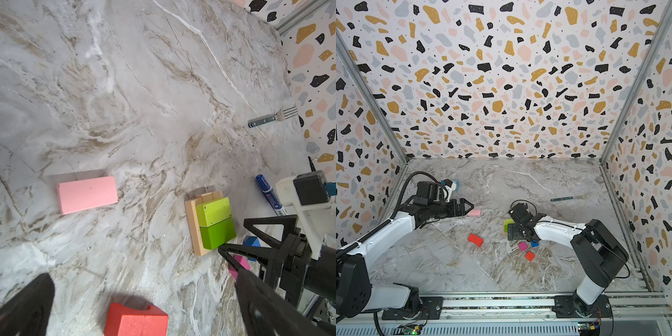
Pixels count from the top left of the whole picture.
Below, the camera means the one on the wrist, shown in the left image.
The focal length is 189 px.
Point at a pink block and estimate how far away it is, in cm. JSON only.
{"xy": [87, 194], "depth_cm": 20.0}
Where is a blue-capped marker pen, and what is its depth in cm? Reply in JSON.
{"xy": [269, 194], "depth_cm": 40.2}
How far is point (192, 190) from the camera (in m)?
0.302
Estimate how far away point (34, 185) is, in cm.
18.8
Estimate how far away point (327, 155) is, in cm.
60.5
